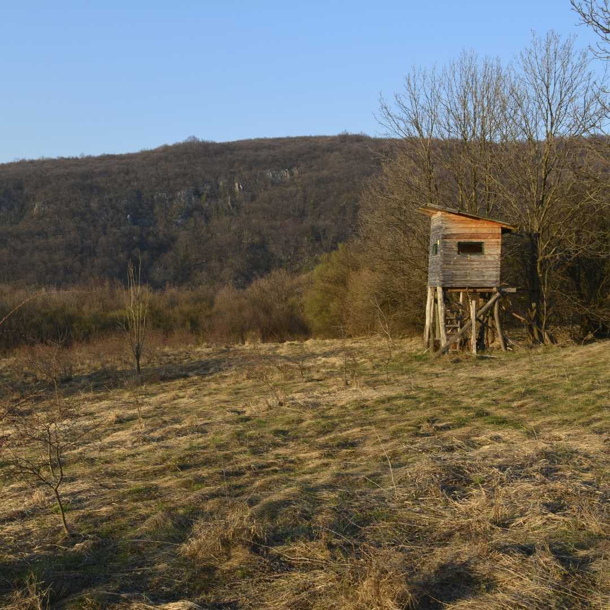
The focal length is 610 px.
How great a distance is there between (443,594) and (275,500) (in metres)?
2.16

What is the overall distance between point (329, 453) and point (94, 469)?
3055 mm

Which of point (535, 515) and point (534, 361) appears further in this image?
point (534, 361)

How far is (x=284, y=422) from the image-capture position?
9641 millimetres

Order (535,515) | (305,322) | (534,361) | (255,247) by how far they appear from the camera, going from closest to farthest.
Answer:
(535,515) < (534,361) < (305,322) < (255,247)

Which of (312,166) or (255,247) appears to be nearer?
(255,247)

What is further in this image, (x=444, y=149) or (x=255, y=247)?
(x=255, y=247)

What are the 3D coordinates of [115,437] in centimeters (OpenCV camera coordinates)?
(-306, 214, 985)

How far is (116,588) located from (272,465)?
3.12 m

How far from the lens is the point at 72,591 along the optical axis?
4473 mm

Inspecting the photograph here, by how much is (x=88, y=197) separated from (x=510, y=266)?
42069 millimetres

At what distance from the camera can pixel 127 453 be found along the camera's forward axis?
8.60 metres

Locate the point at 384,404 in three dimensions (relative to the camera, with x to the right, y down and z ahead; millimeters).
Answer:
(1383, 1715, 10539)

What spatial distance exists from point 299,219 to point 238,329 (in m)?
24.2

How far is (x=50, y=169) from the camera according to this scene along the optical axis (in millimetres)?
59844

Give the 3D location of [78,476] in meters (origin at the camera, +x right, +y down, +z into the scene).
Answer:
(-2.83, 2.15, 7.61)

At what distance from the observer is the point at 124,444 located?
9.26 m

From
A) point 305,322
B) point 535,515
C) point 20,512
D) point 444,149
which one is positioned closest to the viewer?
point 535,515

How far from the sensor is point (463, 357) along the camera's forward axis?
16.3 meters

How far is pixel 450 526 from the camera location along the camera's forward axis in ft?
17.1

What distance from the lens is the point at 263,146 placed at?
7419 centimetres

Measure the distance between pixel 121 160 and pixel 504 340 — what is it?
56.8 meters

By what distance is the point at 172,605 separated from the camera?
410cm
